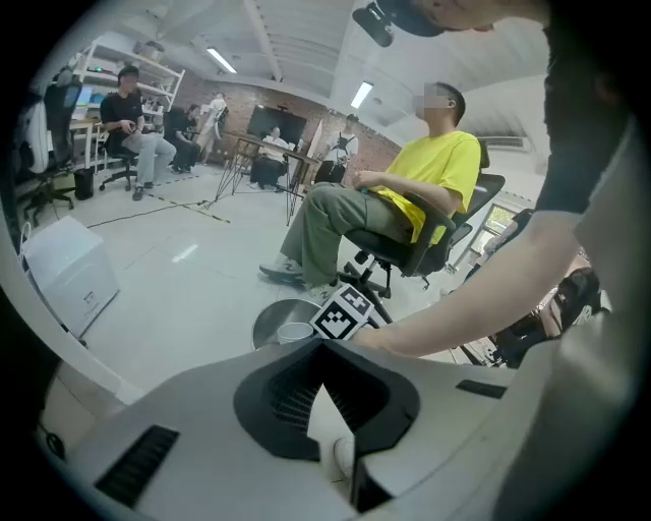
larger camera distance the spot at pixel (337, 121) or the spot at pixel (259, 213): The spot at pixel (337, 121).
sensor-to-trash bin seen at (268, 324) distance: 42.2 centimeters.
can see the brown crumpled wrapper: Nope.
